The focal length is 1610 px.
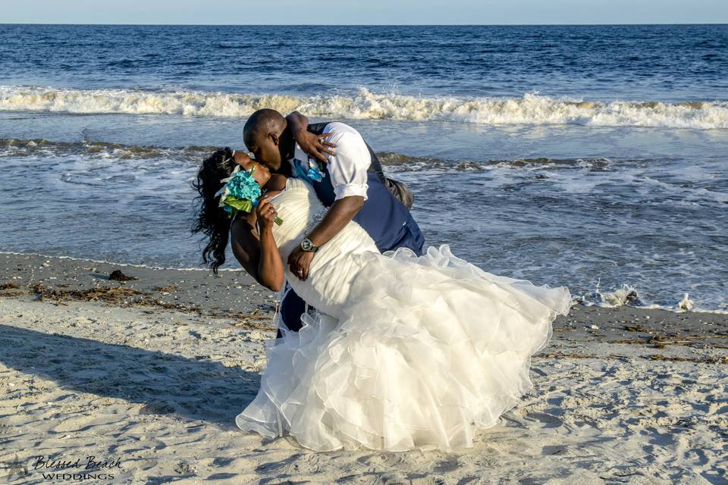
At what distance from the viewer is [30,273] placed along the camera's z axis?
16531mm

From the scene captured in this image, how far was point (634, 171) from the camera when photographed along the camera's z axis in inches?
1105

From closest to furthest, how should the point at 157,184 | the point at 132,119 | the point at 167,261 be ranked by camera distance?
the point at 167,261 < the point at 157,184 < the point at 132,119

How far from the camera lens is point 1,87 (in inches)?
2477

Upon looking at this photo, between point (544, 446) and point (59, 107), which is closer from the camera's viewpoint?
point (544, 446)

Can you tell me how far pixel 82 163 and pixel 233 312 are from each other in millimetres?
16586

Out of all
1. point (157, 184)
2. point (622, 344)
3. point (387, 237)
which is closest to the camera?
point (387, 237)

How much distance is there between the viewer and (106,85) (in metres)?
65.7

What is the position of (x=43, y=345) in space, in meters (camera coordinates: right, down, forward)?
(-2.27, 0.73, 11.39)

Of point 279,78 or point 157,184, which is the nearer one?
point 157,184

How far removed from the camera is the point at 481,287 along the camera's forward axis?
7895 mm

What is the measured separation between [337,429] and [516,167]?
22.0 metres

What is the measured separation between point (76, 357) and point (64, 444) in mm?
3159

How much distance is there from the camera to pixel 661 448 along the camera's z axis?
26.7ft

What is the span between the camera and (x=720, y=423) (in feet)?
29.3

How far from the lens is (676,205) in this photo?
2245cm

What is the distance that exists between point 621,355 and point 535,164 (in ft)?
58.5

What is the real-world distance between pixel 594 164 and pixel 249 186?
22531 millimetres

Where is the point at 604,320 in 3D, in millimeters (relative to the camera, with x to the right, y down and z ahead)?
(2121, 693, 14187)

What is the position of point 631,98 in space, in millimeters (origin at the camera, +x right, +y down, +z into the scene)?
(8454, -4545, 50781)

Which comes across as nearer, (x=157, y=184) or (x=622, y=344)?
(x=622, y=344)

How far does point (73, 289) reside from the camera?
15.6 meters

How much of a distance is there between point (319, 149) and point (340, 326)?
2.78 ft
